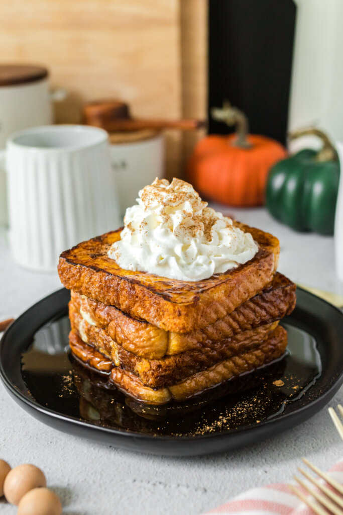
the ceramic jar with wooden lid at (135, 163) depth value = 0.783 m
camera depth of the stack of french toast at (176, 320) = 0.478 m
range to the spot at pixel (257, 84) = 0.866 m
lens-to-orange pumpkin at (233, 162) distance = 0.812 m
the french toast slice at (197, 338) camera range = 0.493 m
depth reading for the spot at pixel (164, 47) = 0.813 m
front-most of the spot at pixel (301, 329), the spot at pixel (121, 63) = the spot at pixel (301, 329)
